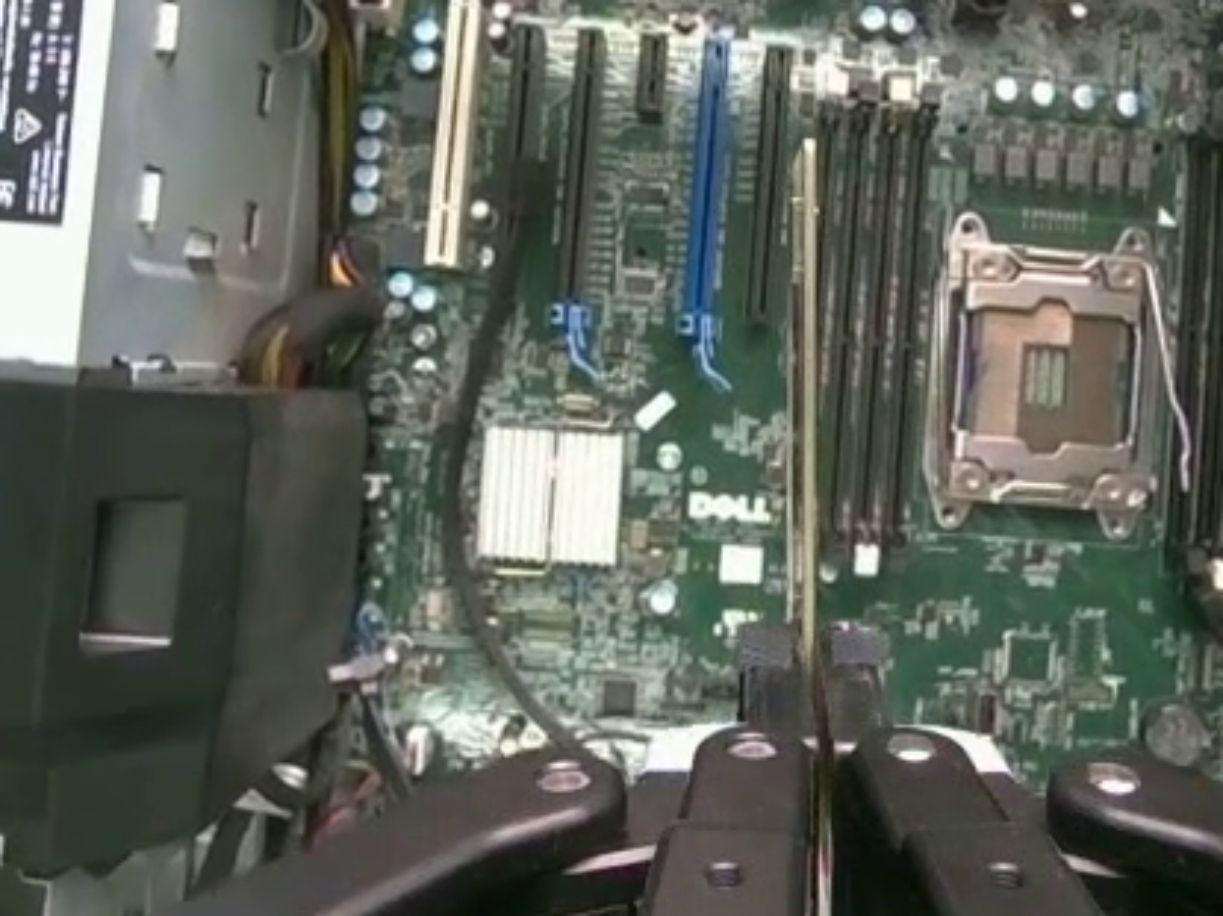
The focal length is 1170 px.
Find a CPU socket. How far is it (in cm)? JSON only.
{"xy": [1038, 363], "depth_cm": 38.1}
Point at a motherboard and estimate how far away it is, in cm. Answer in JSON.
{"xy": [912, 325], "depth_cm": 38.0}
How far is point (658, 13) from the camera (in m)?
0.384
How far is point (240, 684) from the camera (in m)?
0.264
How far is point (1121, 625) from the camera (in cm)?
38.1
